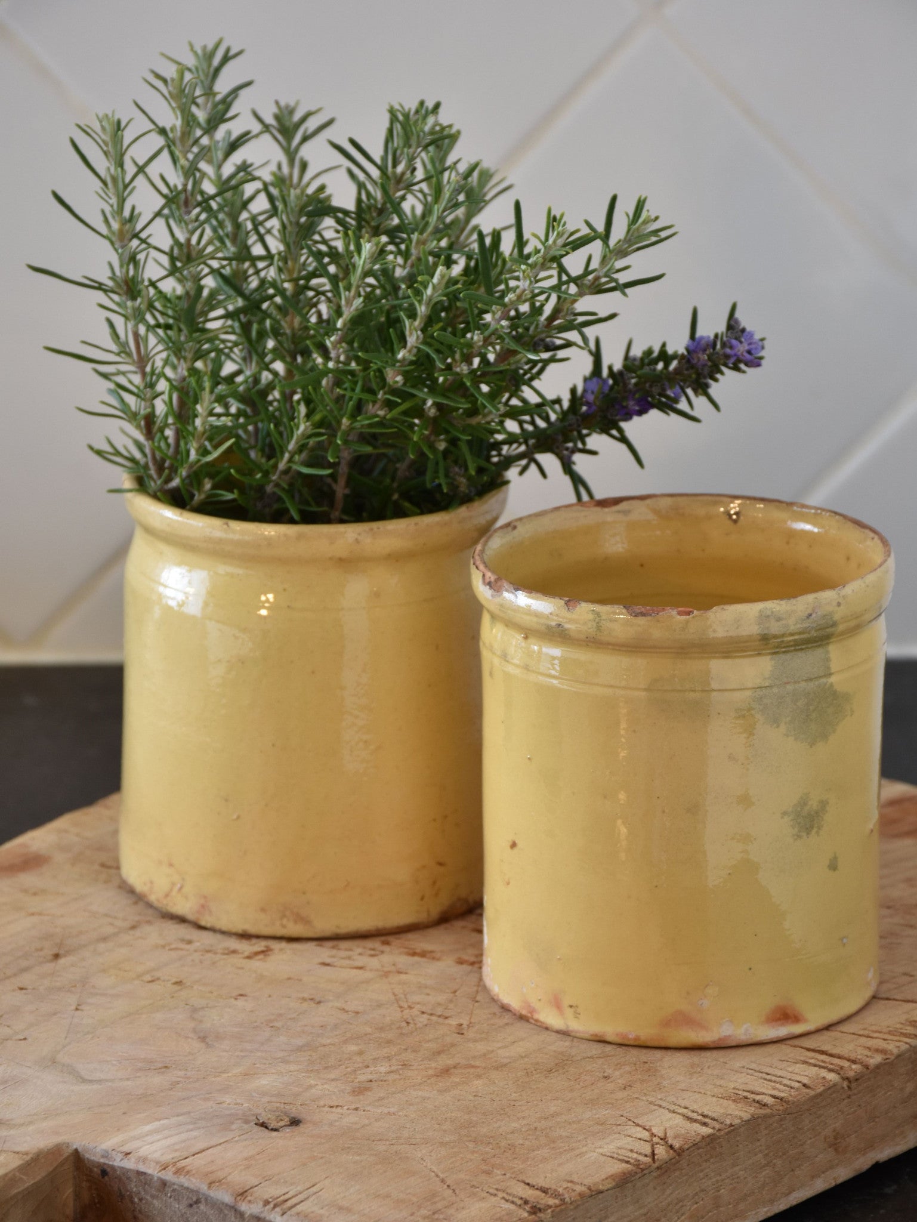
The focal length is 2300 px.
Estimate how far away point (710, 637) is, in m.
0.705
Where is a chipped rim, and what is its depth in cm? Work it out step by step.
Pixel: (687, 621)
Edge pixels: (475, 588), (889, 595)
Size in the image = sqrt((889 - 475)**2 + (595 - 588)**2) = 414 px
Actual size ~ 12.9 cm
Distance = focal length * actual size / size in the image = 2300 * 12.9 / 414 = 71.7 cm
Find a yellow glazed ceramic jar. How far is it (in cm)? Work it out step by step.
Pixel: (682, 765)
Edge pixels: (678, 1044), (687, 496)
Size in the image = sqrt((687 - 678)**2 + (1044 - 496)**2) = 548 px
Actual size ~ 17.6 cm
Distance = focal length * actual size / size in the image = 2300 * 17.6 / 548 = 73.9 cm
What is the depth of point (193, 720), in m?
0.817
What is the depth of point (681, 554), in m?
0.818
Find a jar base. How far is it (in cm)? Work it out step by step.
Pixel: (676, 1037)
Edge pixels: (493, 997), (856, 1012)
Size in the image = sqrt((856 - 493)**2 + (1012 - 997)**2) = 363 px
Actual size ~ 11.8 cm
Distance = focal length * actual size / size in the image = 2300 * 11.8 / 363 = 74.8 cm
